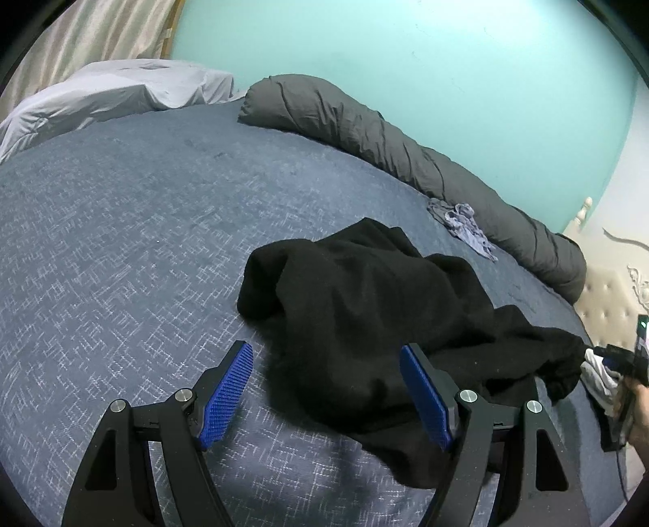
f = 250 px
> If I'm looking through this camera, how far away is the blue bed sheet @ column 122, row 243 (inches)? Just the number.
7.8
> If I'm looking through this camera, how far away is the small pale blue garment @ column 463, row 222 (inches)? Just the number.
28.3
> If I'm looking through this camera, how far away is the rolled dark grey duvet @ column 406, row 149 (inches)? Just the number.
30.9
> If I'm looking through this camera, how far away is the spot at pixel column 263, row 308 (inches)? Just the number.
8.2
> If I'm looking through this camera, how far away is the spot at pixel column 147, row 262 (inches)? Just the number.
7.9
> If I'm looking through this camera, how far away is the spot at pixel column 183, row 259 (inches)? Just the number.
8.9
